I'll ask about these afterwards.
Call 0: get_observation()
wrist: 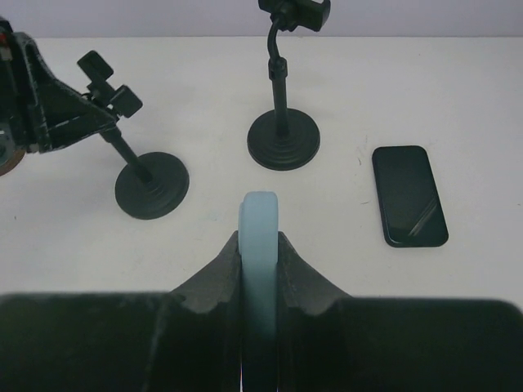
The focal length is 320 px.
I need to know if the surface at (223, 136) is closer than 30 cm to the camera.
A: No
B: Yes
A
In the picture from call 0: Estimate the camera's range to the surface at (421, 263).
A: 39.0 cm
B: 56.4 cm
A
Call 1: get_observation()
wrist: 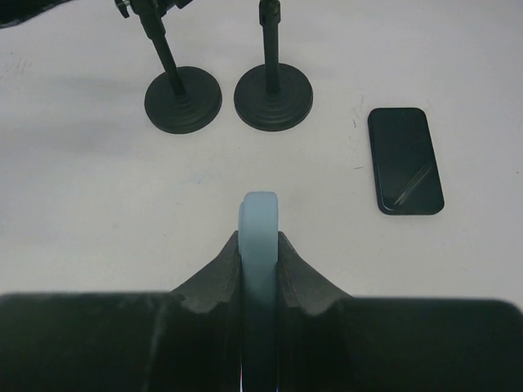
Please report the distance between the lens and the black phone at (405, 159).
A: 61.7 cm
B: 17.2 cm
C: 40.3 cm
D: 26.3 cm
C
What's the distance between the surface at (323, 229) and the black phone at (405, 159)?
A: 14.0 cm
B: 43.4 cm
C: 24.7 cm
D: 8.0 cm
A
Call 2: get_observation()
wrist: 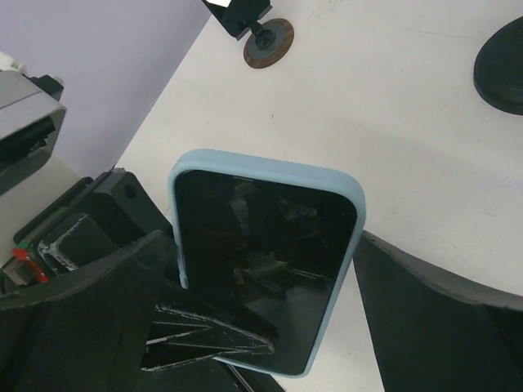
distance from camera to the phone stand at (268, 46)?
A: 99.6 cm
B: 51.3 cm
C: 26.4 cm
B
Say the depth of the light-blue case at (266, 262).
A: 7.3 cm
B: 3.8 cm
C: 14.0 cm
C
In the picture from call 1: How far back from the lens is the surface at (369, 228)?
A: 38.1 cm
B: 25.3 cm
A
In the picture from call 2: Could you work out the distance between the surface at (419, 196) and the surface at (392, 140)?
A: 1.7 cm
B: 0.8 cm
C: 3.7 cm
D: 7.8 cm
D
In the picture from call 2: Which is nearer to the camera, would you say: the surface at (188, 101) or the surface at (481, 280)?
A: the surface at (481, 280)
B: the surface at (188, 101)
A
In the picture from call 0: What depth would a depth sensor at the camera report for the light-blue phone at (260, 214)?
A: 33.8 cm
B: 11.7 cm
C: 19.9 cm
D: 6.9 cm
B
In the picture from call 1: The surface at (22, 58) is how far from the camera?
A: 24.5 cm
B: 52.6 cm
B
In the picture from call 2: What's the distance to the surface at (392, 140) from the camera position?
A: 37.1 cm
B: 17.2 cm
A
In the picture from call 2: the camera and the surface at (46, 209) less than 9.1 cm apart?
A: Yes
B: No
B
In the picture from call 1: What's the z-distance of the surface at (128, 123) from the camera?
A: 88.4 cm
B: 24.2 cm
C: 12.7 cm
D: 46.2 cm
D
